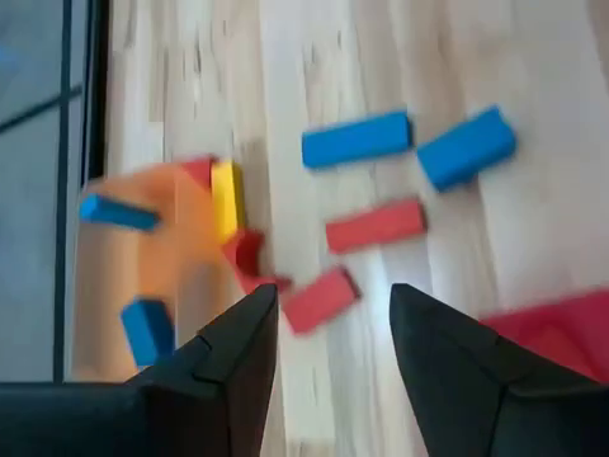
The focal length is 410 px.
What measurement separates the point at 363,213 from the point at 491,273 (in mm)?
100

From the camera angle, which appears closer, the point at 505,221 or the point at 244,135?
the point at 505,221

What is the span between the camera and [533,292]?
27.1 cm

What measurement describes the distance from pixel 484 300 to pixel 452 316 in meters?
0.223

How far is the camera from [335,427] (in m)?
0.313

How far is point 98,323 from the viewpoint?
42.6 cm

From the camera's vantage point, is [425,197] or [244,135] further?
[244,135]

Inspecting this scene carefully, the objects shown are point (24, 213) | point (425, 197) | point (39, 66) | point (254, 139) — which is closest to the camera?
point (425, 197)

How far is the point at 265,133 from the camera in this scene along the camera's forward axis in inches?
15.45

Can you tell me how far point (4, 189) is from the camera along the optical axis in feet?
7.611

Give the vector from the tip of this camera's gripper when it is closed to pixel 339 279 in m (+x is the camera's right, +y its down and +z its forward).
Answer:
(0.018, 0.020, 0.209)

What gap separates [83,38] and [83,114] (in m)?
0.127

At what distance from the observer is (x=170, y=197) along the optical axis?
1.383 feet

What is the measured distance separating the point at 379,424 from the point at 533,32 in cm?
30.8

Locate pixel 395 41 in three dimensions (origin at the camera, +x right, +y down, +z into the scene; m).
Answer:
(0.077, -0.158, 0.349)

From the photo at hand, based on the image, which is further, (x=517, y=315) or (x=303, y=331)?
(x=303, y=331)

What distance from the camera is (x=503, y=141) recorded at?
269 millimetres

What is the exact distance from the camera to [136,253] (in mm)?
439

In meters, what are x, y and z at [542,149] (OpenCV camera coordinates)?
(0.164, -0.055, 0.284)

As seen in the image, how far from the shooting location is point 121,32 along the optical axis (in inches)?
20.54

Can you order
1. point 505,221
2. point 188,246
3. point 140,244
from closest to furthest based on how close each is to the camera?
point 505,221
point 188,246
point 140,244

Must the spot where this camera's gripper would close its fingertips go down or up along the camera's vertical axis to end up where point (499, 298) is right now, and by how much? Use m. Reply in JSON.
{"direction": "down", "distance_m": 0.028}

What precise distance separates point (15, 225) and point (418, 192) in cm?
251.7

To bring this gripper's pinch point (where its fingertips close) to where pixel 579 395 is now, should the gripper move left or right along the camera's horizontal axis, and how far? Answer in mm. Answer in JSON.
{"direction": "right", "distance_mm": 21}

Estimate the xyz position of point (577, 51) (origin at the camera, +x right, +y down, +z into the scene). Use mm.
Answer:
(189, -122, 285)

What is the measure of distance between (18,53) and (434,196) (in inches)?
120.73

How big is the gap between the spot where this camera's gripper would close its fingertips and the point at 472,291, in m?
0.210
